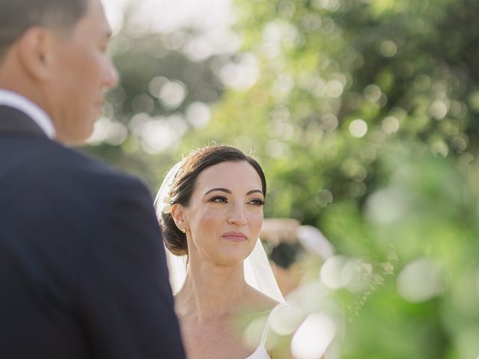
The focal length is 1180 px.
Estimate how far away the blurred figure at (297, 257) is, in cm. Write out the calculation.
Endpoints: (269, 218), (313, 277)
Actual size ~ 20.4 cm
Size in the image = sqrt((313 - 269)**2 + (277 - 218)**2) = 74 px
Distance from the camera = focal length * actual size / size in the image = 1180 * 20.4 / 74 = 325.3 cm
